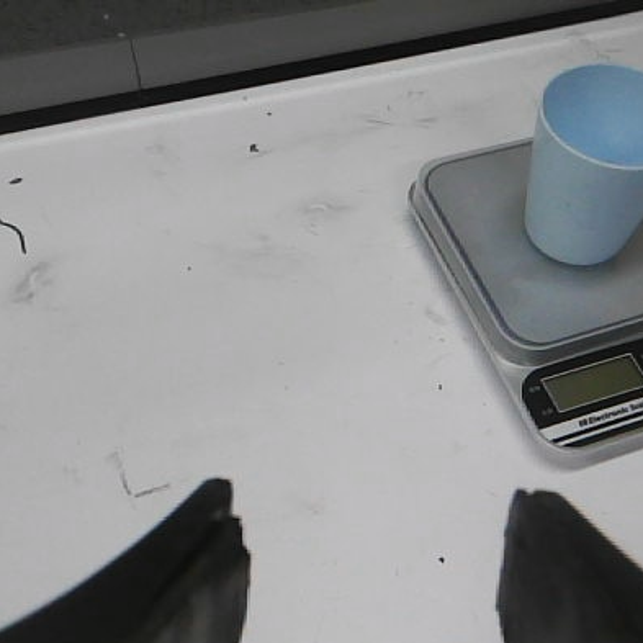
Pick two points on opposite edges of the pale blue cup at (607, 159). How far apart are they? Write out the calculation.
Actual size ≈ 10.0 cm
Edges: (584, 263), (629, 67)
Size in the image = √((629 − 584)² + (263 − 67)²) = 201 px
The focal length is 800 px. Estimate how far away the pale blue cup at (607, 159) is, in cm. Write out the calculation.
Depth = focal length × actual size / size in the image = 800 × 10.0 / 201 = 39.8 cm
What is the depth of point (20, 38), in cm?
47.9
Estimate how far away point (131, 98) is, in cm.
54.9
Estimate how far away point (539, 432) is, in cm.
39.9
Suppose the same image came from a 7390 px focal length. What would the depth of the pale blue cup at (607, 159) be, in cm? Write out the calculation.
Depth = focal length × actual size / size in the image = 7390 × 10.0 / 201 = 367.7 cm
